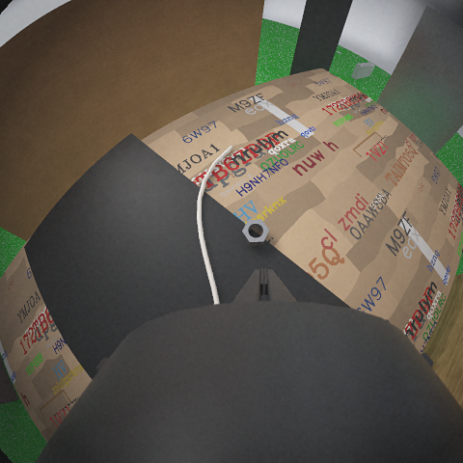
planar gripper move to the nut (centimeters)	left 0.9; up 1.0
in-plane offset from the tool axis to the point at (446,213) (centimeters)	right 35.9; up 2.6
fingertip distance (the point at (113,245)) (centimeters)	20.0
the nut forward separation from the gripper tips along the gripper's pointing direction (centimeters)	10.7
